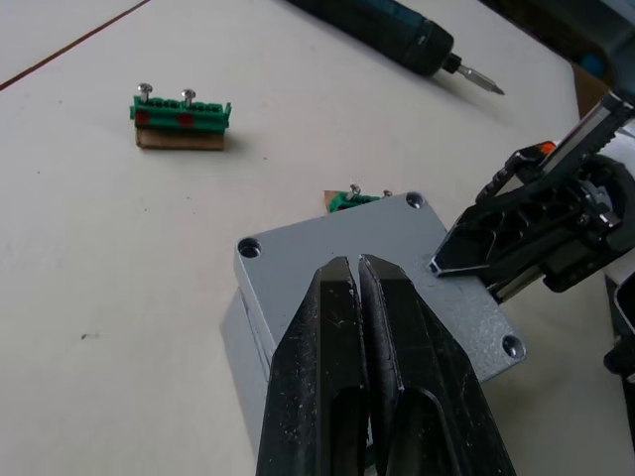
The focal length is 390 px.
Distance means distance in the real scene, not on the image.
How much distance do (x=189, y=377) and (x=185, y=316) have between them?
25 millimetres

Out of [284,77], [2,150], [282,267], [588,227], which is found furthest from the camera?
[284,77]

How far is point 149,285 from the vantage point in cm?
16.5

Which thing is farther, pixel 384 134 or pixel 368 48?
pixel 368 48

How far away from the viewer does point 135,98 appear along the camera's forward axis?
18.8 cm

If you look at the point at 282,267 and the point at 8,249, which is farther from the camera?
the point at 8,249

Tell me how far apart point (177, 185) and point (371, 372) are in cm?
15.7

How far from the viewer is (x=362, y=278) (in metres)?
0.090

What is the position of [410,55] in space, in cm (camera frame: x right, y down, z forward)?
(7.8, -15.4, 32.6)

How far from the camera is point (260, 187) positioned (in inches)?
8.44

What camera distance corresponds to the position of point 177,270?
0.173 meters

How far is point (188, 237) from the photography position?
183 mm

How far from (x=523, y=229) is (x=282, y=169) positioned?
134 mm

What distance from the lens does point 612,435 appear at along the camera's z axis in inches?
8.72

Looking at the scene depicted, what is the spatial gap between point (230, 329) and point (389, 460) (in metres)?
0.105

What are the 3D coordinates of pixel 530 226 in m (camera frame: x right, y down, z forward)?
(0.077, -0.004, 0.141)

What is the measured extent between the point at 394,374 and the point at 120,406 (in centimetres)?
12.0

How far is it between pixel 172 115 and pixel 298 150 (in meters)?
0.076

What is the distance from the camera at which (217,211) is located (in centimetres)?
19.6

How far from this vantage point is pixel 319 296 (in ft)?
0.245

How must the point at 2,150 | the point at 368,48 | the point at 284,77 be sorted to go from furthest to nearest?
the point at 368,48, the point at 284,77, the point at 2,150

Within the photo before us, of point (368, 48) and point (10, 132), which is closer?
point (10, 132)

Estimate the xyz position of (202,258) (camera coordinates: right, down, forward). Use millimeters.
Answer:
(-53, 10, 180)
